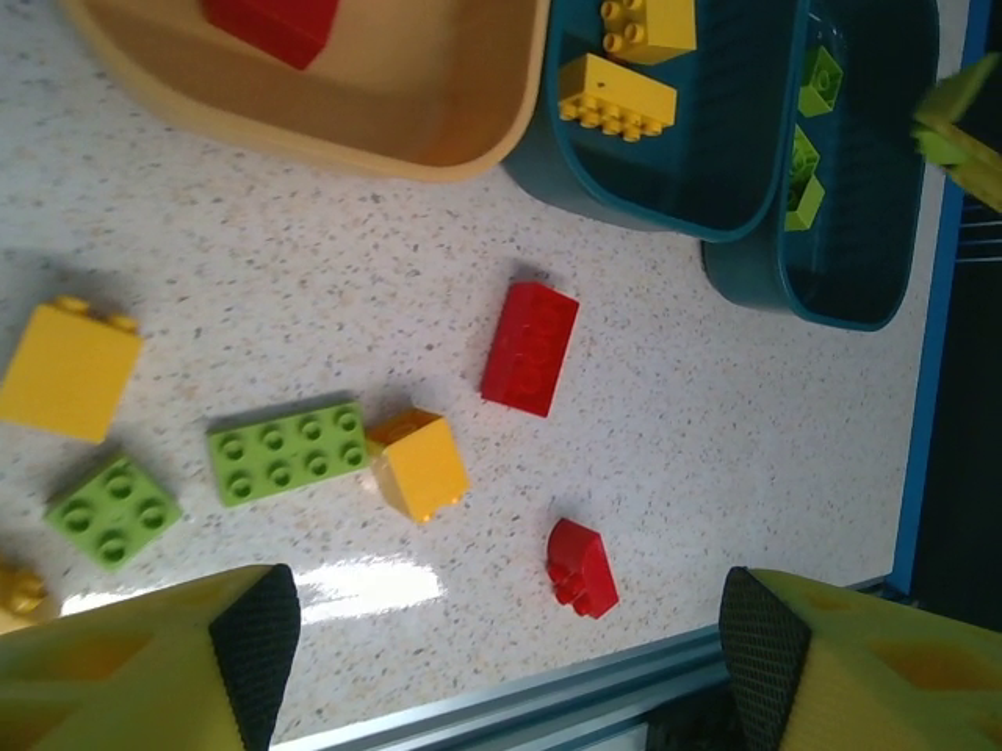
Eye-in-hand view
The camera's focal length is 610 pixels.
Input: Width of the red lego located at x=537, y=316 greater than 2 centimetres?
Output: Yes.
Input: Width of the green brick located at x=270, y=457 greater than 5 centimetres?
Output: No.
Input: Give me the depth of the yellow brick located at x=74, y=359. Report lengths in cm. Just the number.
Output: 19.6
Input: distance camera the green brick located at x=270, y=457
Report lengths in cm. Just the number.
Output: 25.4
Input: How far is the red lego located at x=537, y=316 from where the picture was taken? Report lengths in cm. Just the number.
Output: 30.8
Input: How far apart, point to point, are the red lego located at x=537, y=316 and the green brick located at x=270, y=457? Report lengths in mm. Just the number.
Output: 142
